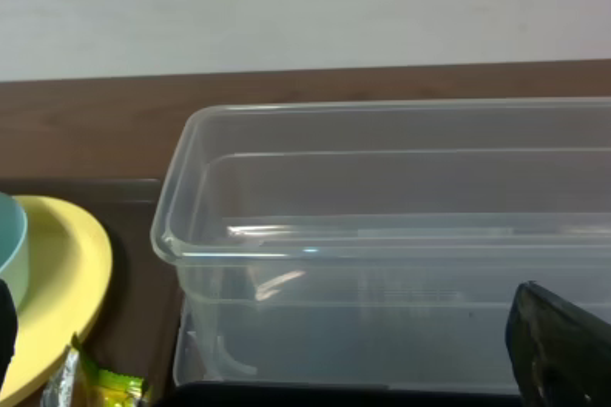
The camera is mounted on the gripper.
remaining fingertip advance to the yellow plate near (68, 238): 8.5 inches
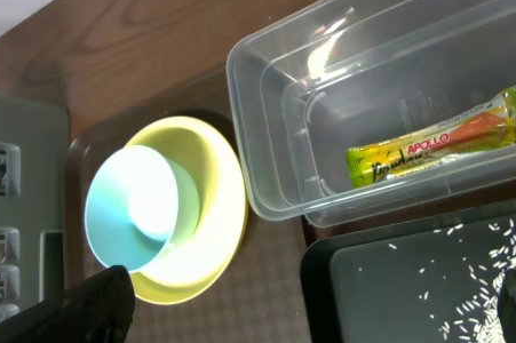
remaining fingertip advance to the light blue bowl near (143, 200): 10.8 inches
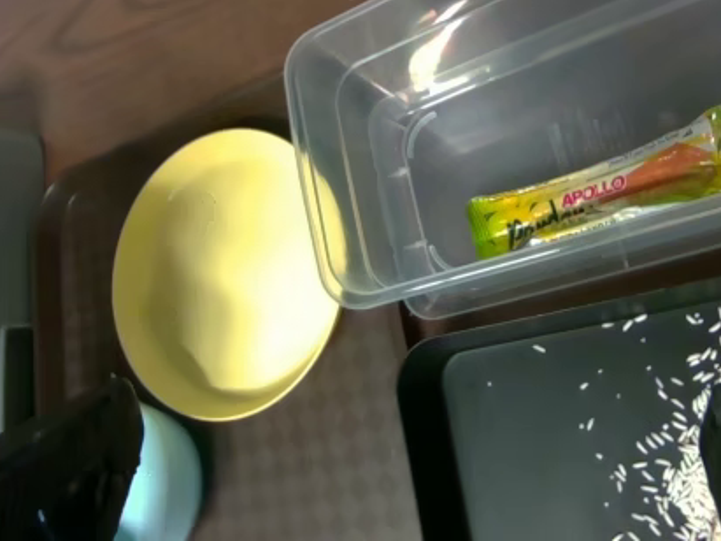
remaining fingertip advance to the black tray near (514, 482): 5.5 inches
